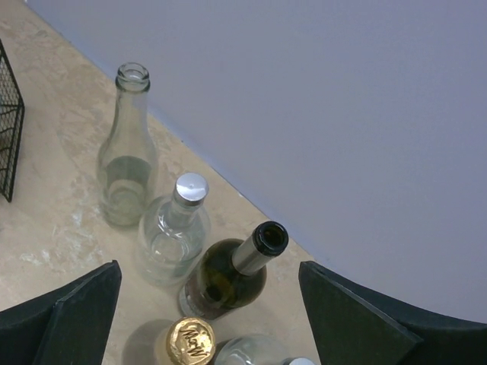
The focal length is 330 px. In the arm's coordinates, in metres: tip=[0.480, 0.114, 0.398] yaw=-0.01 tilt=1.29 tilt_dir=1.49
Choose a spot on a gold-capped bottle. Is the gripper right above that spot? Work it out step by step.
Gold-capped bottle: pixel (186, 342)
Going straight down, the gripper lands at: (140, 349)
Error right in the image ~ 0.002 m
Error up in the image ~ -0.023 m (measured in the arm's xy plane; from this camera angle, the point appears above the landing spot)
Image right, in the arm's axes = (cos(yaw), sin(yaw)) = (cos(-0.01), sin(-0.01)) = (1.000, -0.010)
Image up, in the arm's axes = (-sin(yaw), cos(yaw)) = (0.010, 1.000)
Move = error right * image right + error up * image up = 0.002 * (1.000, -0.010) + (-0.023) * (0.010, 1.000) = (0.002, -0.023) m
New position = tip + move = (0.480, 0.114) + (0.002, -0.023) = (0.482, 0.091) m
Distance to move = sqrt(0.002**2 + (-0.023)**2) = 0.023 m
Lined up (within 0.02 m)? 0.023 >= 0.02, so no
